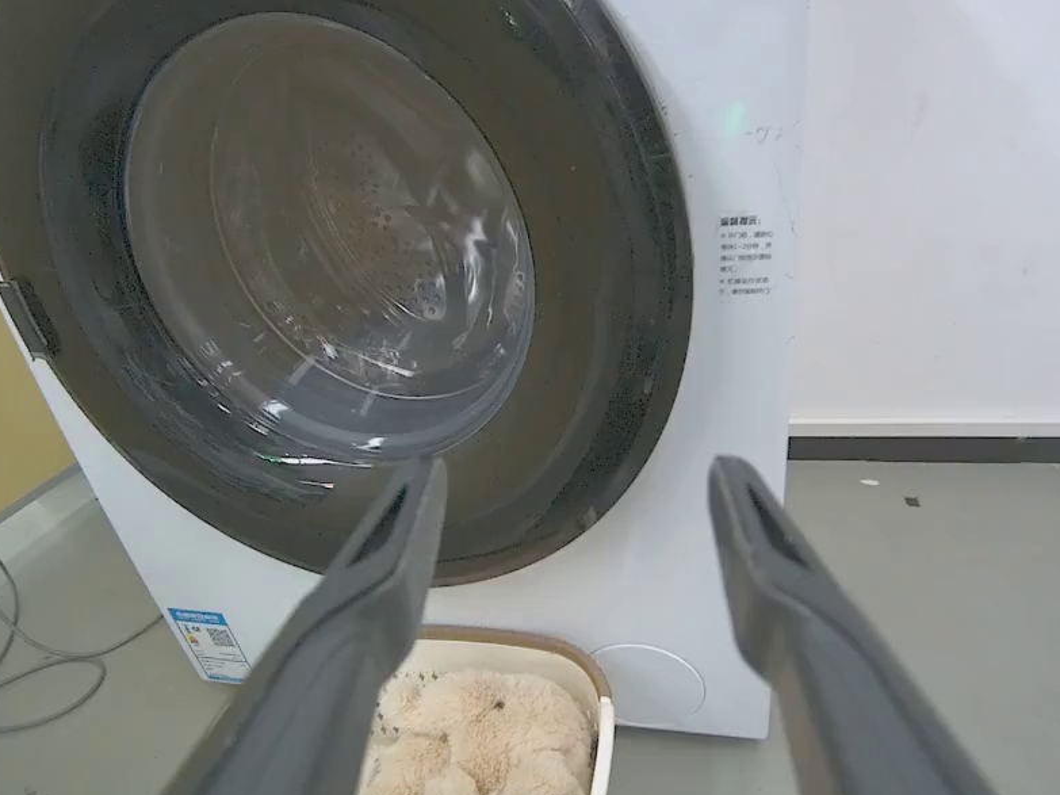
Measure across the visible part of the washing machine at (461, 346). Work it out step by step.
Actual size ~ 53.3 cm
Endpoints: (18, 346), (788, 346)
Size in pixels = 788 - 18 = 770 px
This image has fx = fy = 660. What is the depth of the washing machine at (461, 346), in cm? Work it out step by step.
Distance = focal length * actual size / size in pixels = 660 * 53.3 / 770 = 45.7 cm
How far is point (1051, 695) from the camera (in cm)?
64.0
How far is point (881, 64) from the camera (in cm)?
72.7
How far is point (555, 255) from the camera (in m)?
0.399
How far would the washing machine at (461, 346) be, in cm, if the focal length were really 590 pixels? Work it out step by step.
Distance = focal length * actual size / size in pixels = 590 * 53.3 / 770 = 40.8 cm
